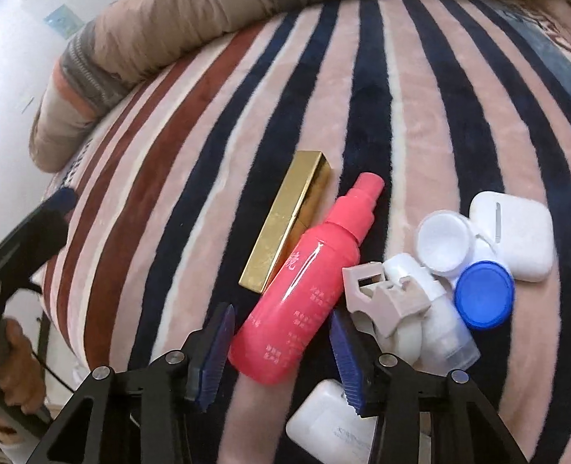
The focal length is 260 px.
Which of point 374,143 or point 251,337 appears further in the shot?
point 374,143

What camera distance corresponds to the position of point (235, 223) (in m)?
0.17

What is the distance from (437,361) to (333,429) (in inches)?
2.04

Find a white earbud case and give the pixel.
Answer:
[510, 236]

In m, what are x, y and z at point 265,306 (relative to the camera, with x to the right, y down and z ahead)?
(-0.009, 0.032, 0.108)

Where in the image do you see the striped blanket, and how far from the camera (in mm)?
(423, 100), 151 mm

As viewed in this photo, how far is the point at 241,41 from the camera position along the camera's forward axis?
35.2 cm

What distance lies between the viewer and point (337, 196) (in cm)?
14.8

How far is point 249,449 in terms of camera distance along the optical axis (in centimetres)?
10.2

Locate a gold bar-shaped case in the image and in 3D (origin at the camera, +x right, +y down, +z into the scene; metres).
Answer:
(286, 220), at (0.001, -0.006, 0.137)

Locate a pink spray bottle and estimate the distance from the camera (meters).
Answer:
(303, 290), 0.105 meters

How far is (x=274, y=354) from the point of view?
0.10 m

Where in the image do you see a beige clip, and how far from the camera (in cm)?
(382, 294), 8.6 cm

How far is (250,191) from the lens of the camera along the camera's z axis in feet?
0.58

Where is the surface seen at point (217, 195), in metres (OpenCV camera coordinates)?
(-0.052, -0.028, 0.190)

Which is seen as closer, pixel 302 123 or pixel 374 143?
pixel 374 143

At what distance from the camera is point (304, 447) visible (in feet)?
0.28

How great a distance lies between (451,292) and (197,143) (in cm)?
24.5

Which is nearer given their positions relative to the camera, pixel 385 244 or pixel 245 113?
pixel 385 244

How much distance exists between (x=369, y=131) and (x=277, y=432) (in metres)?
0.19

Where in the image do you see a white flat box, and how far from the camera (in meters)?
[332,423], 0.084 meters

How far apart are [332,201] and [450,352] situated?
0.339ft

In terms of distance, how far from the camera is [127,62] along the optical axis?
409 mm
